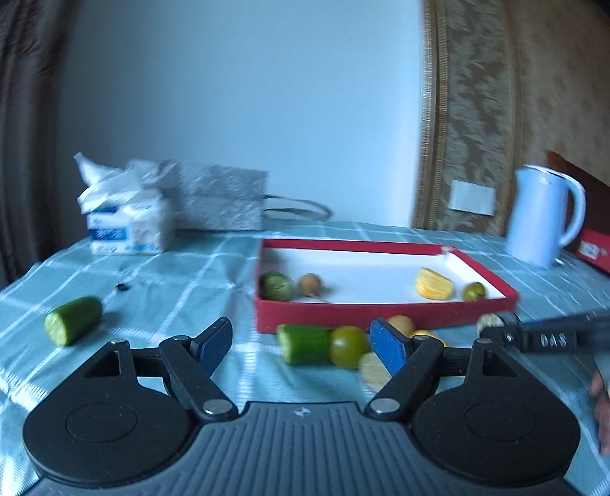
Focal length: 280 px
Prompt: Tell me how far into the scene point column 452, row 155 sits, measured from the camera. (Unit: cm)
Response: 72.7

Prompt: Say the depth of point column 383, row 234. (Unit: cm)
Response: 62.7

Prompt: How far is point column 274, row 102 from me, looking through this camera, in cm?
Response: 74.2

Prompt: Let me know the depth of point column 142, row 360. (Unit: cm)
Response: 8.4

